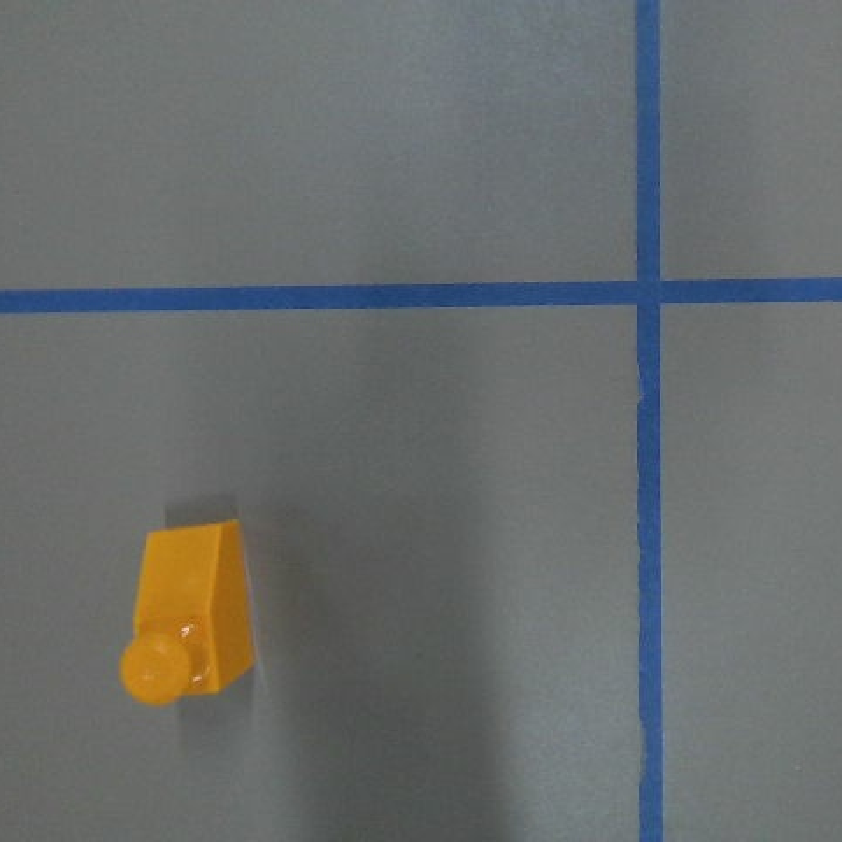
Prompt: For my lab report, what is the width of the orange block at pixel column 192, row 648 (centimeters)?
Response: About 4.4 cm.

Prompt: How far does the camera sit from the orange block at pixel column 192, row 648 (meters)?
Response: 0.302 m from the camera.

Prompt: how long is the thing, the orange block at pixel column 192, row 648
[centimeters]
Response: 6.5 cm or so.

